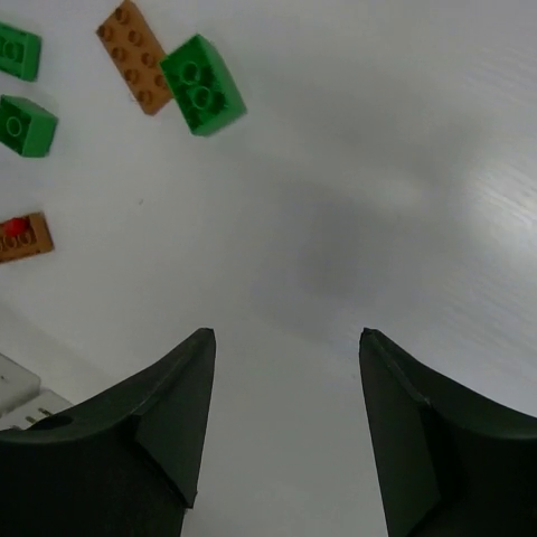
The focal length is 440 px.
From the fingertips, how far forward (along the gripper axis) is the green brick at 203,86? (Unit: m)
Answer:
0.171
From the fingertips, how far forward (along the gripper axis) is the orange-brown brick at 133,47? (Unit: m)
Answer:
0.210
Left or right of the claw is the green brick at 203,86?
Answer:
left
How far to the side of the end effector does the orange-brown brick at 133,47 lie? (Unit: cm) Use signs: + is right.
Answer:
-9.7
